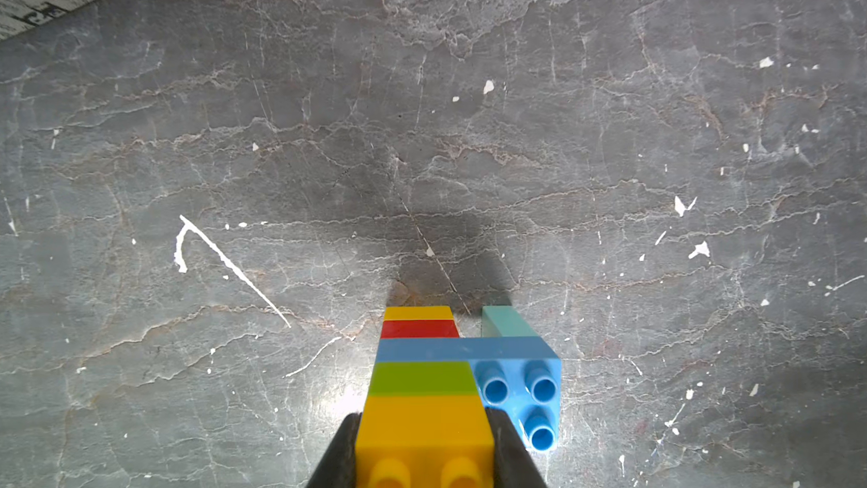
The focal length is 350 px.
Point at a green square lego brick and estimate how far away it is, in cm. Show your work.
Location: (397, 377)
Endpoints: (371, 379), (473, 377)
Size in the image = sqrt((473 - 371)^2 + (379 - 377)^2) = 102 px
True size ≈ 3.0 cm
Depth = focal length * true size / size in the image = 350 * 3.0 / 102 = 10.3 cm
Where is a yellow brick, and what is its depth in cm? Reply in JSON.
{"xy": [424, 446], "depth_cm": 7.5}
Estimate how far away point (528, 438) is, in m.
0.114
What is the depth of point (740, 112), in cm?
16.9
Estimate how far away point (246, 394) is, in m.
0.171
